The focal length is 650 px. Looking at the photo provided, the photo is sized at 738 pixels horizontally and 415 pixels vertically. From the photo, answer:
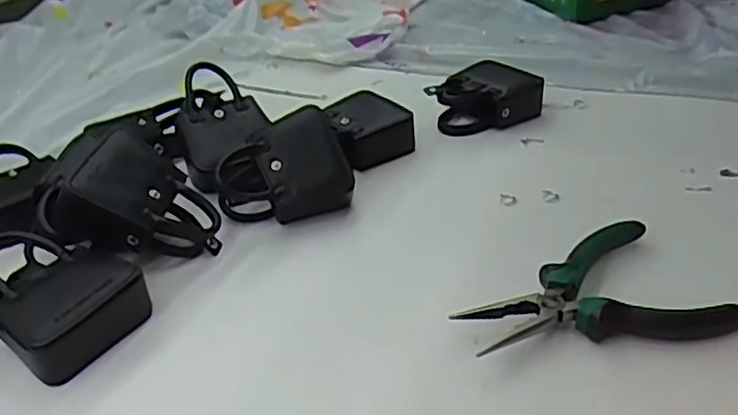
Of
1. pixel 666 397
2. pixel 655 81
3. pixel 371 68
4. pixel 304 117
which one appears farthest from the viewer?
pixel 371 68

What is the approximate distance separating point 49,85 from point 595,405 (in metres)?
0.624

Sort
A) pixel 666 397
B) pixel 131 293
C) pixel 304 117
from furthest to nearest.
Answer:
pixel 304 117, pixel 131 293, pixel 666 397

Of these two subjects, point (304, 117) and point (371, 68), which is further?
point (371, 68)

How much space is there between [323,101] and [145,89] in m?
0.218

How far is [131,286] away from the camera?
39.7cm

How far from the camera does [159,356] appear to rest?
38.9 cm

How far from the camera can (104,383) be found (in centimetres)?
37.3

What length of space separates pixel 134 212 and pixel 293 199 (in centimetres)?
10.8

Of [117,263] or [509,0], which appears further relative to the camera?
[509,0]

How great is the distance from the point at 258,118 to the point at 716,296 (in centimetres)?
36.3

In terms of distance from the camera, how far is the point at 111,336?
1.278 ft

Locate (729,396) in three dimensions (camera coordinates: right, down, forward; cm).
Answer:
(18.7, 9.8, 34.0)

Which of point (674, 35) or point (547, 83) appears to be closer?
point (547, 83)

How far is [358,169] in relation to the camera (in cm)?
54.0

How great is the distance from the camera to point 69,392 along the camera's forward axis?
1.208ft

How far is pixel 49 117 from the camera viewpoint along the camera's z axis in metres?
0.648

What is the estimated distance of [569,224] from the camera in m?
0.487

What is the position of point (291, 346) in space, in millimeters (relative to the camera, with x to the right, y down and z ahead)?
(-47, 84, 393)

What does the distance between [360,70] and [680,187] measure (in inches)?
14.13

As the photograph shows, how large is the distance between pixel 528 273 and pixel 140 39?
591mm

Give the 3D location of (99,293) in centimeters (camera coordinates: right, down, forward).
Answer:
(-15.7, 5.0, 38.0)

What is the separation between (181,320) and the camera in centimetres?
41.5
